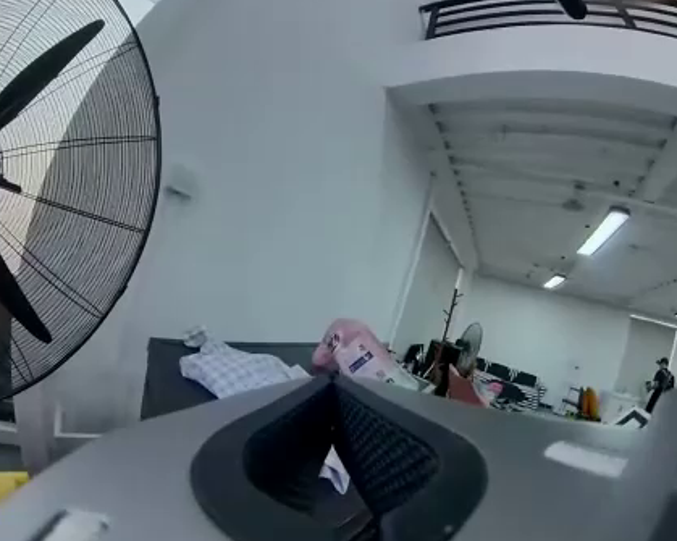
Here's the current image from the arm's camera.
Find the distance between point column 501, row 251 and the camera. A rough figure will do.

4.1 meters

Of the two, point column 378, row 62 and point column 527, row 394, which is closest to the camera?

Point column 378, row 62

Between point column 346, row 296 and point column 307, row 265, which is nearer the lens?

Point column 307, row 265

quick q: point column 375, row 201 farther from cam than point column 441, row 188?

Nope

